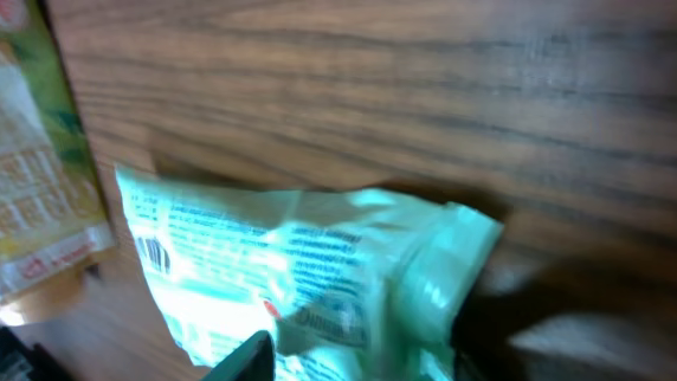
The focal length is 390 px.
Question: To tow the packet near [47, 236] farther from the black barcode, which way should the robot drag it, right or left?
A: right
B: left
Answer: B

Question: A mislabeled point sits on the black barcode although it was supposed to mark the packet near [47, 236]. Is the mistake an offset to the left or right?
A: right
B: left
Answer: A

